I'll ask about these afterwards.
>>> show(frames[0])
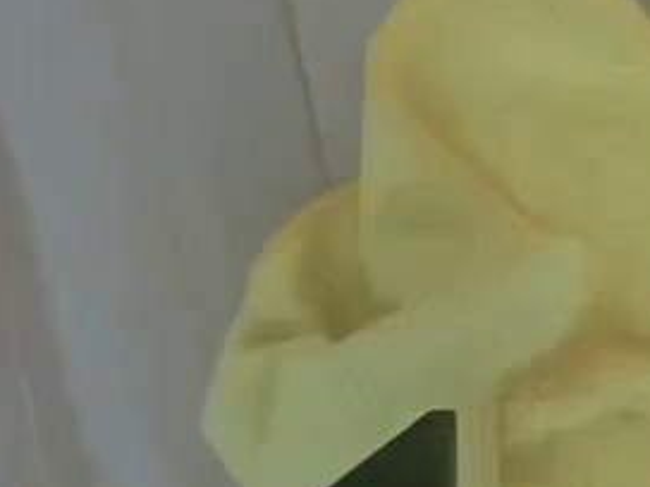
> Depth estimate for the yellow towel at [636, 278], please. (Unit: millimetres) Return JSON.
{"estimate_mm": 192}
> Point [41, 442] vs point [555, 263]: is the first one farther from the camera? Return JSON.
{"estimate": true}
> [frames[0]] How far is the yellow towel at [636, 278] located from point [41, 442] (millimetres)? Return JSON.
{"estimate_mm": 195}
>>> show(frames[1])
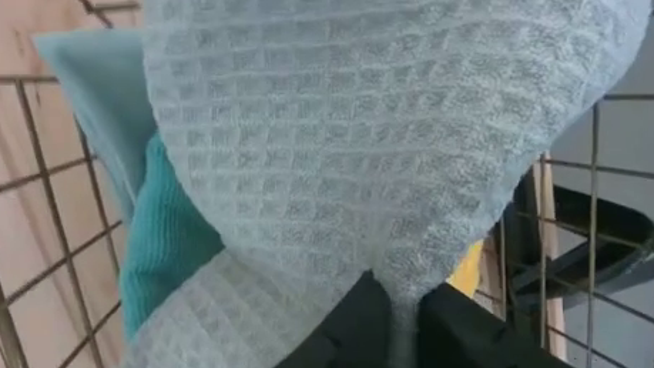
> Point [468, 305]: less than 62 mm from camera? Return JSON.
{"estimate": false}
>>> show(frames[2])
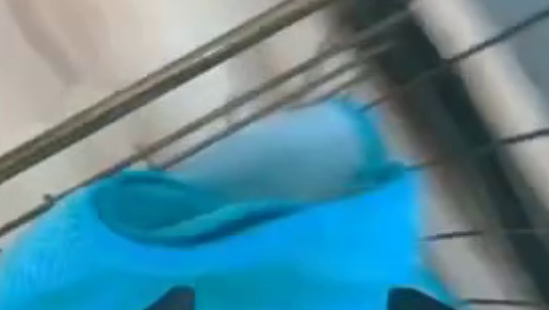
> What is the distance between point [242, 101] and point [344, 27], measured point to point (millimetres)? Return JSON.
{"estimate_mm": 49}
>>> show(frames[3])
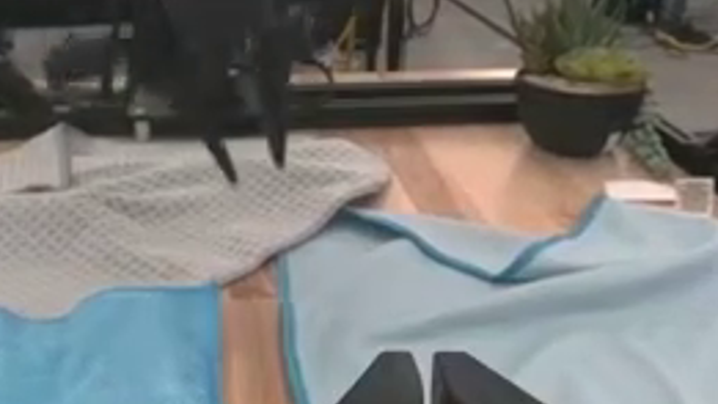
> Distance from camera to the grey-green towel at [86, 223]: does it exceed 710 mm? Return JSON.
{"estimate": false}
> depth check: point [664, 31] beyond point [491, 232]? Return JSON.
{"estimate": true}
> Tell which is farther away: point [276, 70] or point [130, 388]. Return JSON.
{"estimate": "point [276, 70]"}
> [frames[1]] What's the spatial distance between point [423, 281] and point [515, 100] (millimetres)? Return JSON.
{"estimate_mm": 44}
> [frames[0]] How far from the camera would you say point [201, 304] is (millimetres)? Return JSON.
{"estimate_mm": 243}
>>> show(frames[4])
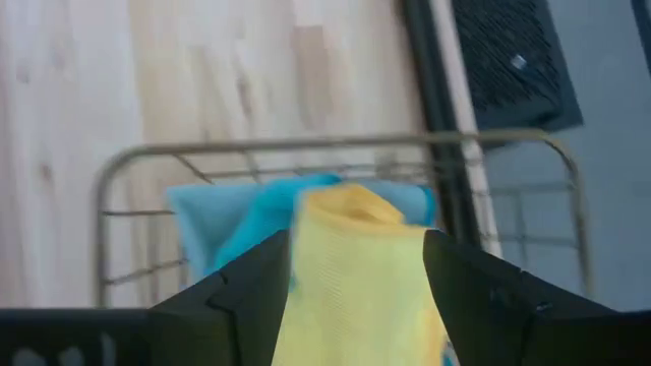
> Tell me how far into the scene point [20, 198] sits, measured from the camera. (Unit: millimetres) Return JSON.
{"estimate_mm": 242}
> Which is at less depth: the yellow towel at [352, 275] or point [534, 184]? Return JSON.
{"estimate": "yellow towel at [352, 275]"}
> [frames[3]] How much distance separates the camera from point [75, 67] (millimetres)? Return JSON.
{"estimate_mm": 454}
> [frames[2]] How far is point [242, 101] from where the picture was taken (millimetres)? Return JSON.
{"estimate_mm": 250}
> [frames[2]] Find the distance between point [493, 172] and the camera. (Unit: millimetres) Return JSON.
{"estimate_mm": 250}
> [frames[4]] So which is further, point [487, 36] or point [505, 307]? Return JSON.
{"estimate": "point [487, 36]"}
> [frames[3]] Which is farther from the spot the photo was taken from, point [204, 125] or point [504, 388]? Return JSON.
{"estimate": "point [204, 125]"}
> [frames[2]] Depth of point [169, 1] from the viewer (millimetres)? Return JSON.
{"estimate_mm": 249}
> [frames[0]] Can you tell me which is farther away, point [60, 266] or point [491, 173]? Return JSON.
{"estimate": "point [60, 266]"}
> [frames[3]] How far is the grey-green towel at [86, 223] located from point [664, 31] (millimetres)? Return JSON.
{"estimate_mm": 4484}
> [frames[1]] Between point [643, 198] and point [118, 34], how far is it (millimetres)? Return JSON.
{"estimate_mm": 1535}
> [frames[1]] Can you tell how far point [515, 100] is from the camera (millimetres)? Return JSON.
{"estimate_mm": 99}
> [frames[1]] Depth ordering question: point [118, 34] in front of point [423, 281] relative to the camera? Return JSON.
{"estimate": false}
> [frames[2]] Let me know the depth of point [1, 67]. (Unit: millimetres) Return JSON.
{"estimate_mm": 240}
